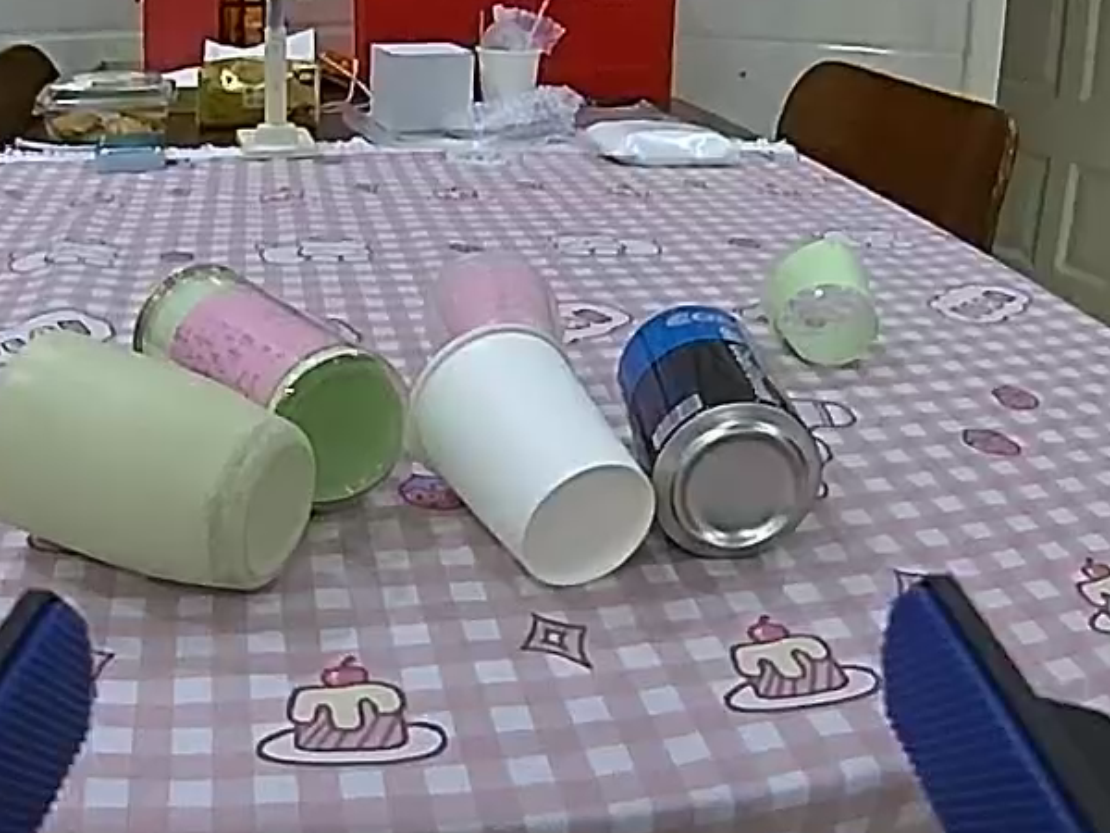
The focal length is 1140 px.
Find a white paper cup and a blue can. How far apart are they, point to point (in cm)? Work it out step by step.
White paper cup: pixel (526, 452), depth ≈ 40.1 cm
Blue can: pixel (715, 424), depth ≈ 40.7 cm
Difference in the image plane ≈ 6.9 cm
Depth difference = 40.7 - 40.1 = 0.6 cm
Straight-line distance = √(difference in the image plane² + depth difference²) = √(6.9² + 0.6²) = 6.9 cm
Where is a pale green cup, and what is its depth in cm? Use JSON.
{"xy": [141, 465], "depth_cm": 36.8}
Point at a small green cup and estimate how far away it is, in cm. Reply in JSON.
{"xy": [824, 298], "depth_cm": 60.7}
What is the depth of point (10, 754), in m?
0.09
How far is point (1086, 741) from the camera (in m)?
0.08
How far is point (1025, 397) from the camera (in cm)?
58.1
